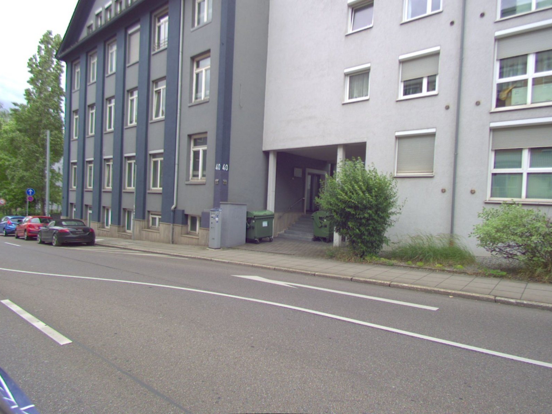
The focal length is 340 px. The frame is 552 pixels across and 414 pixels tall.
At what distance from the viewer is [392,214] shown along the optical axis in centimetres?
1076

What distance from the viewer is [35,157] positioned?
3433 centimetres

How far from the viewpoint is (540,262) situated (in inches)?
317

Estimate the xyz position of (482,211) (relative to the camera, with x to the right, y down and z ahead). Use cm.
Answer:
(558, 13, 940)

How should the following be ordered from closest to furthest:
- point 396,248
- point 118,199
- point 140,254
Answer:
point 396,248, point 140,254, point 118,199

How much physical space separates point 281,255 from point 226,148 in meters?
5.48

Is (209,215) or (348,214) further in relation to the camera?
(209,215)

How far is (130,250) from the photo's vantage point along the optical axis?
15.7 metres

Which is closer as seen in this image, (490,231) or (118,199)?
(490,231)

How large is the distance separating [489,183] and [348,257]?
4916 mm

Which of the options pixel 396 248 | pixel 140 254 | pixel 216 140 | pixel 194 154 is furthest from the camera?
pixel 194 154

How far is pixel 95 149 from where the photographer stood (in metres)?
23.5

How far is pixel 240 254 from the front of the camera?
42.5 ft

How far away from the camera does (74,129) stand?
26986 millimetres

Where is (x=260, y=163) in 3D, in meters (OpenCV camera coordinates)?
(-0.76, -2.08, 16.96)

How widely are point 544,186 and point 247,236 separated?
10.8 m

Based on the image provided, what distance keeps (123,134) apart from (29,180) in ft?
71.9

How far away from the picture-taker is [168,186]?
17633 mm

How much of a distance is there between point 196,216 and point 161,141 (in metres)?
4.74

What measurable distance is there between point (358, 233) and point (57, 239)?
14372mm

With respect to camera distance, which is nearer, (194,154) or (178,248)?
(178,248)

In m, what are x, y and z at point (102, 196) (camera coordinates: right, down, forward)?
(-11.68, -0.71, 23.06)

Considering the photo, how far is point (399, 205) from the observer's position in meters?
10.9
